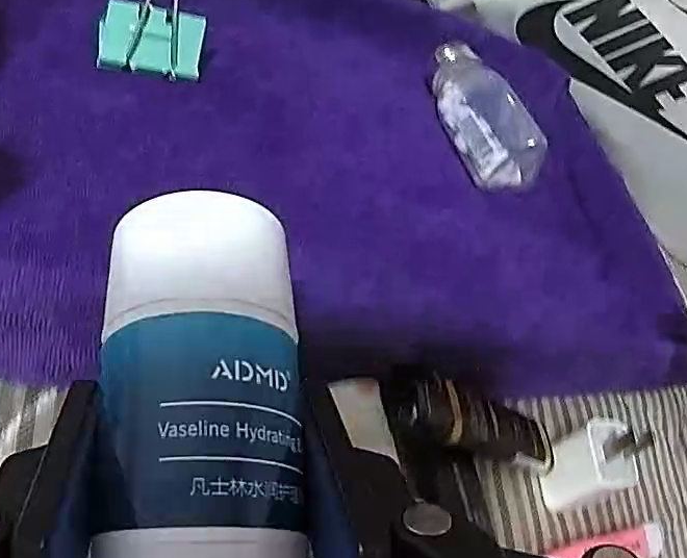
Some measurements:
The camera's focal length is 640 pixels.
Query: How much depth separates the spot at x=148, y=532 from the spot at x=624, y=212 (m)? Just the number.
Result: 0.236
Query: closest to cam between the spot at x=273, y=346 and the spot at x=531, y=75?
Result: spot at x=273, y=346
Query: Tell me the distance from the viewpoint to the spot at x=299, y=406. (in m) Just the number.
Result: 0.103
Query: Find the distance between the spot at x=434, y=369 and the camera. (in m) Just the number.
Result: 0.197
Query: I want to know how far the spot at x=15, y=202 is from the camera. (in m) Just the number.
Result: 0.175
